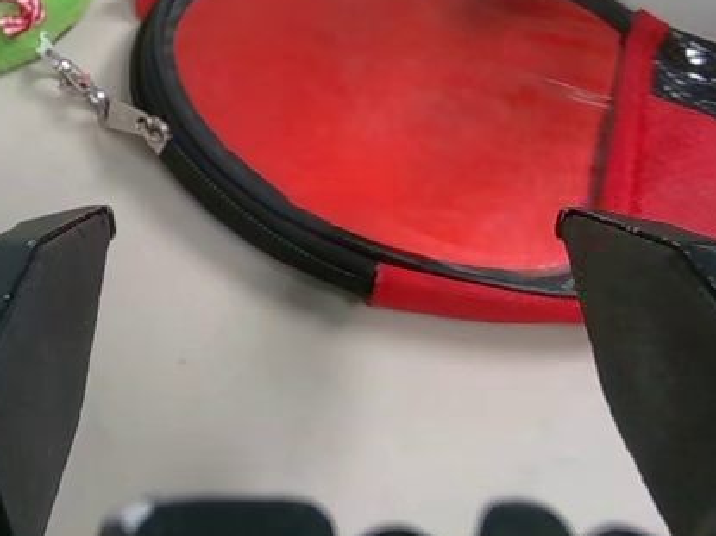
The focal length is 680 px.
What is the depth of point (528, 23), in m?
0.250
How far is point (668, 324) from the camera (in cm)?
7.5
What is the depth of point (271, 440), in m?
0.160
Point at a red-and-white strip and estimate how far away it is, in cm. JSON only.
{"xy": [31, 12], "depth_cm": 22.1}
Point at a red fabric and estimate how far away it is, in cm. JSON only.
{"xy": [414, 92], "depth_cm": 22.1}
